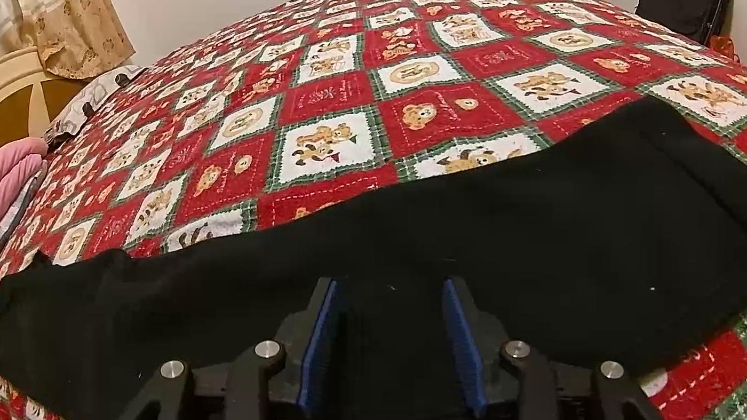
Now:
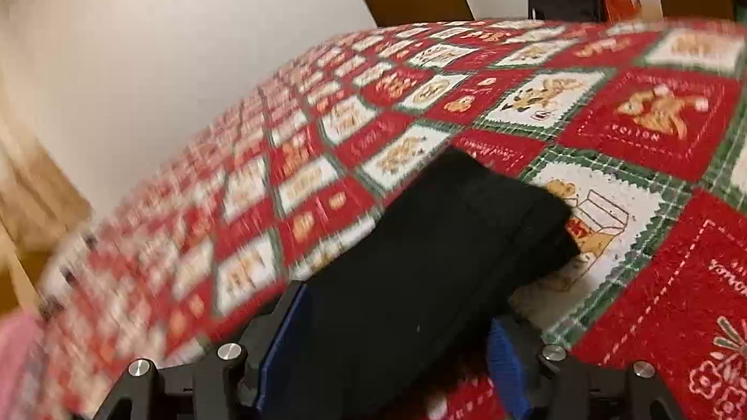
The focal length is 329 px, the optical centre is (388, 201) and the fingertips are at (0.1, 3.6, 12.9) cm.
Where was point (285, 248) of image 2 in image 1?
[390, 132]
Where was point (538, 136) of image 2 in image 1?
[714, 130]
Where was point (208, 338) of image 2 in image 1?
[255, 208]
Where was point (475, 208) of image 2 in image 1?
[690, 167]
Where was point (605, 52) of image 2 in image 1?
out of view
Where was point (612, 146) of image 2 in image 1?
out of view
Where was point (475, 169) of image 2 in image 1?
[683, 127]
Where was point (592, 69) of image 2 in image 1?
out of view
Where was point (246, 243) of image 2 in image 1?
[329, 112]
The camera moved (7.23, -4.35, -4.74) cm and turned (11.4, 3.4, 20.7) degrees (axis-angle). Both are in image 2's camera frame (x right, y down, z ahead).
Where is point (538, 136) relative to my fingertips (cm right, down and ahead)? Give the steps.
Same point in image 1: (714, 130)
Lens distortion: too large to triangulate
Depth ≈ 19.1 cm
Right of the camera ≈ 9.5 cm
Down from the camera ≈ -4.1 cm
Offset = (right, down, depth) − fingertips = (9.5, -4.1, 19.1) − (0.1, 3.6, 12.9) = (9.4, -7.7, 6.2) cm
Is that point where the fingertips would close? no
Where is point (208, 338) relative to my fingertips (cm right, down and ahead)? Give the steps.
Same point in image 1: (255, 208)
Lens distortion: too large to triangulate
Depth ≈ 24.4 cm
Right of the camera ≈ -16.2 cm
Down from the camera ≈ 12.2 cm
Offset = (right, down, depth) − fingertips = (-16.2, 12.2, 24.4) − (0.1, 3.6, 12.9) = (-16.3, 8.6, 11.5) cm
Is that point where the fingertips would close? no
